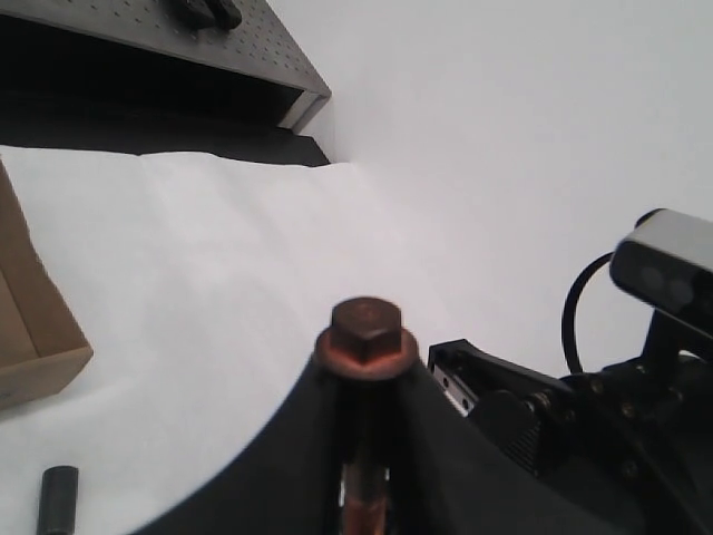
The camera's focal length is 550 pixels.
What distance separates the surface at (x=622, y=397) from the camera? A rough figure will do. Close to 192 mm.
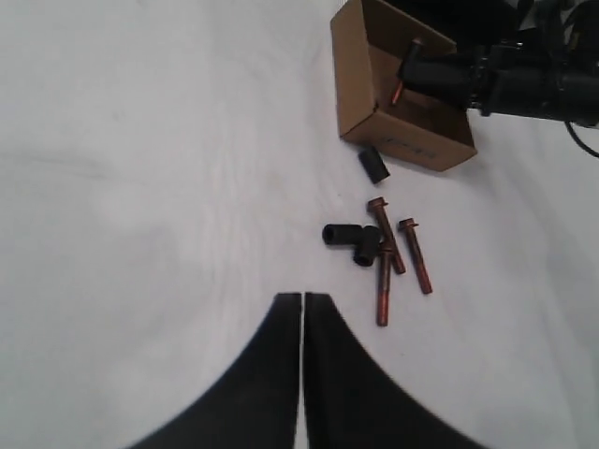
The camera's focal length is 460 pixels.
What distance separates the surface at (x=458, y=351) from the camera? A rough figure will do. Close to 442 mm.
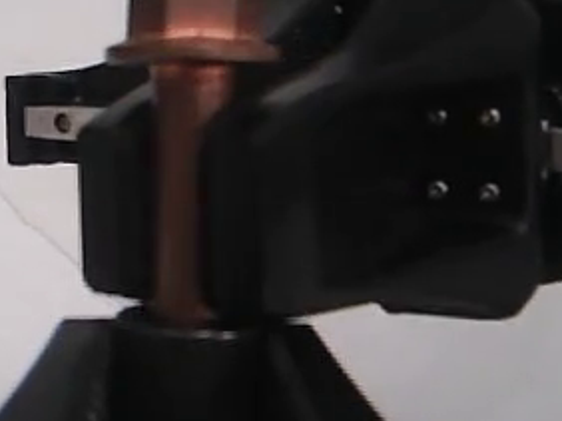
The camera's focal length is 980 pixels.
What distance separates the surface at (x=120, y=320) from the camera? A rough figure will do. Close to 111 mm.
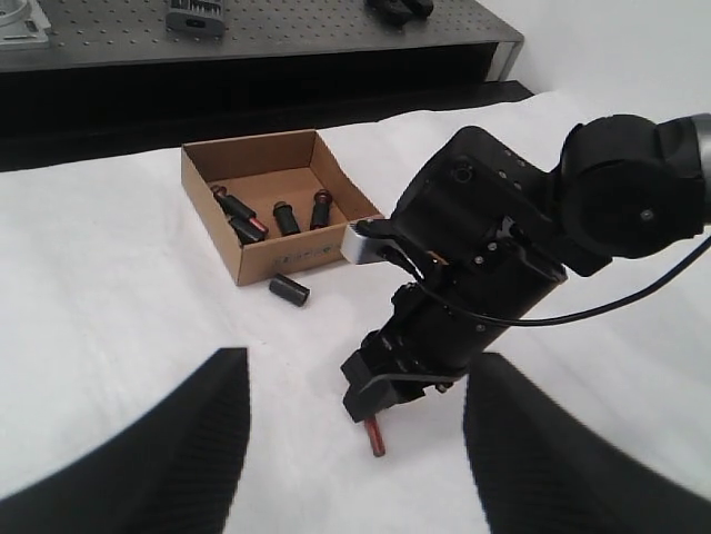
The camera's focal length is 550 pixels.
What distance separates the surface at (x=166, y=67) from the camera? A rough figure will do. Close to 608 mm.
